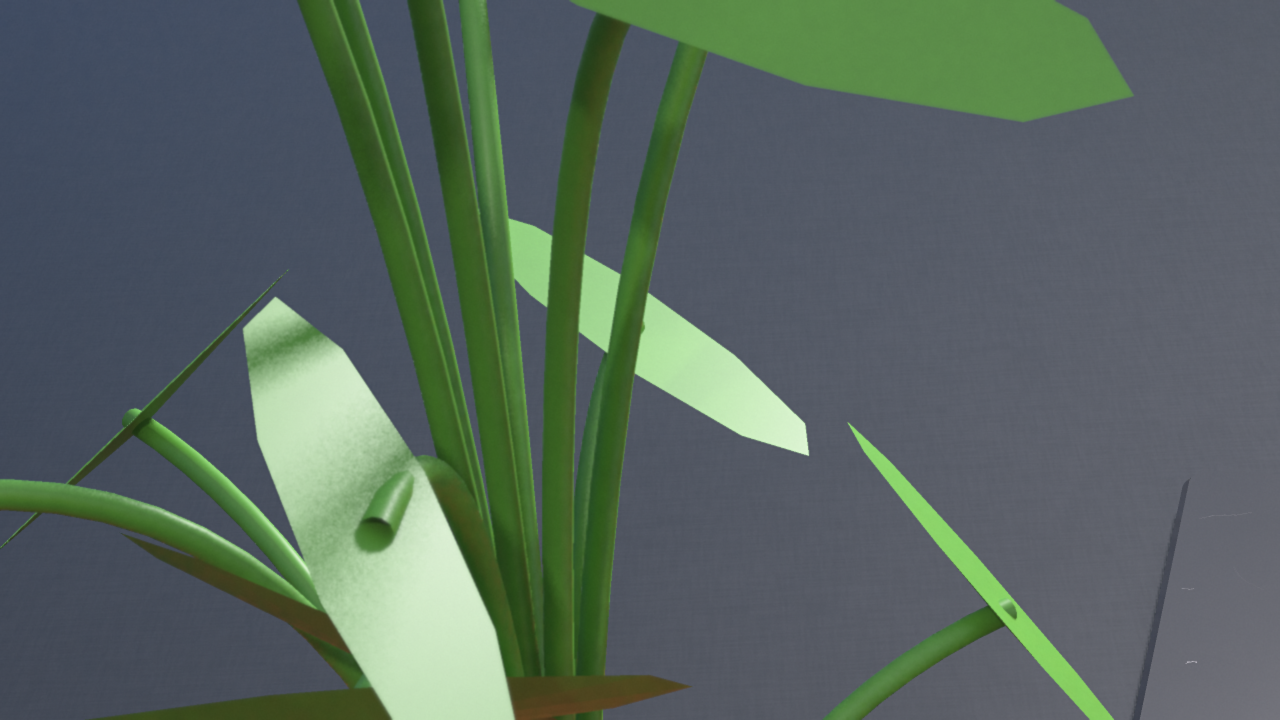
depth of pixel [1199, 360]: 40.0 inches
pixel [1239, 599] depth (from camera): 33.1 inches
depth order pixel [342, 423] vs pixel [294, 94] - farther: pixel [294, 94]
